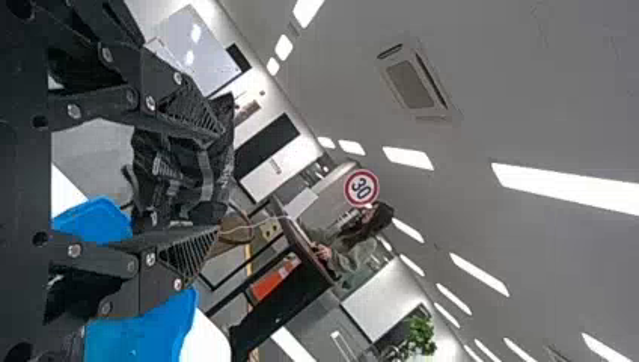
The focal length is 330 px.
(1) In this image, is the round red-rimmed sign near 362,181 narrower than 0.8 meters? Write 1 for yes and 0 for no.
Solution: 1
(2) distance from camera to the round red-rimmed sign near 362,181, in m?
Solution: 4.05
